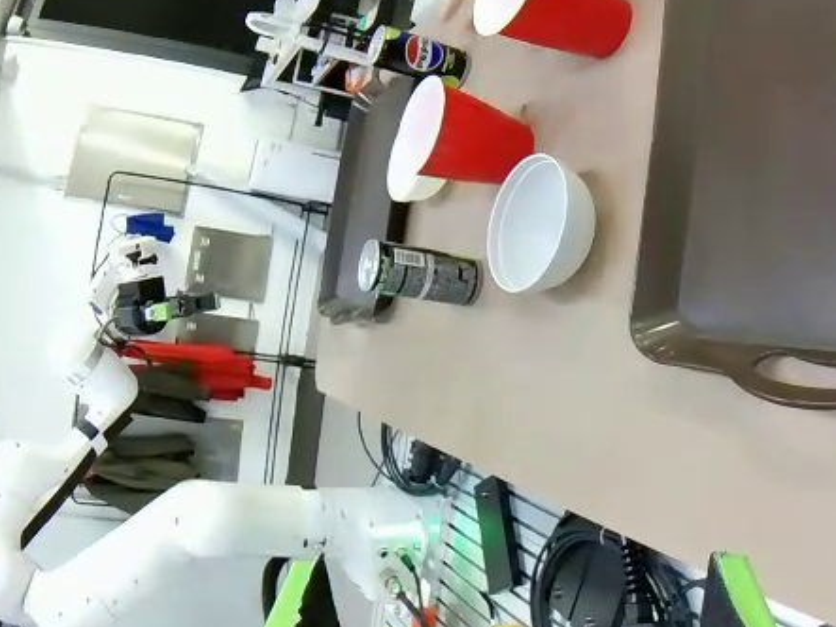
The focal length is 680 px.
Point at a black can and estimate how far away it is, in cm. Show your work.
Location: (393, 271)
Endpoints: (358, 264), (479, 285)
Span in pixels = sqrt((479 - 358)^2 + (285 - 264)^2) = 123 px
Physical span: about 12.2 cm
Distance from the camera = focal length * physical span / span in pixels = 680 * 12.2 / 123 = 67.4 cm
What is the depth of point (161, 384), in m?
3.468
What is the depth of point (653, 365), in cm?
46.2
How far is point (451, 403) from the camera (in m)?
0.718
